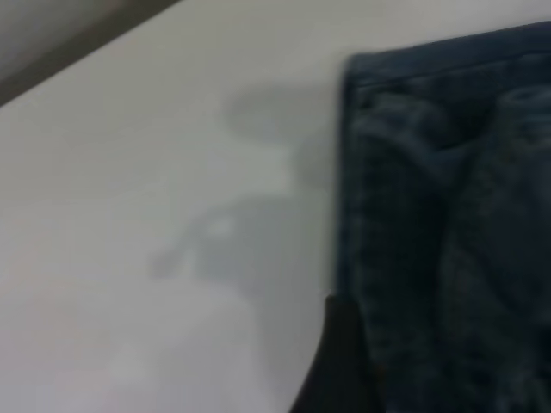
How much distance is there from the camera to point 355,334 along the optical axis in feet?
0.346

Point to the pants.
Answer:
(439,224)

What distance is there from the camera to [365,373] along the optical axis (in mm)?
93
